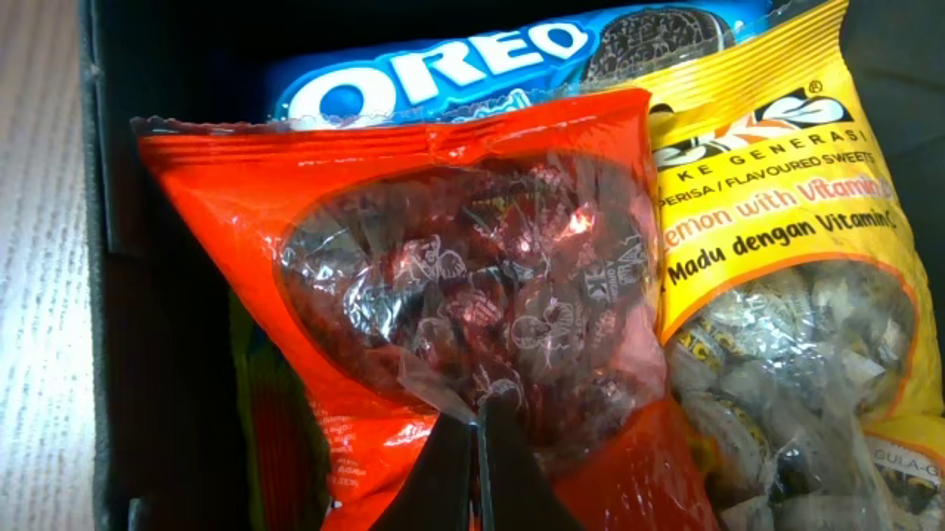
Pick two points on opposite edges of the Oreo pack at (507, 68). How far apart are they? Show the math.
Physical size: about 13.4 cm
Endpoints: (268, 105), (762, 30)
Apparent size = sqrt((762 - 268)^2 + (105 - 30)^2) = 500 px
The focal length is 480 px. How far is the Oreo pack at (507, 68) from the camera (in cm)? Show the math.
Distance = focal length * physical size / apparent size = 480 * 13.4 / 500 = 12.9 cm
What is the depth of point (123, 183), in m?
0.08
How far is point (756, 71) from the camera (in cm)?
12.7
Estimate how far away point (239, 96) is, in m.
0.13
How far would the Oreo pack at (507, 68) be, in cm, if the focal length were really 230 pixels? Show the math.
Distance = focal length * physical size / apparent size = 230 * 13.4 / 500 = 6.2 cm
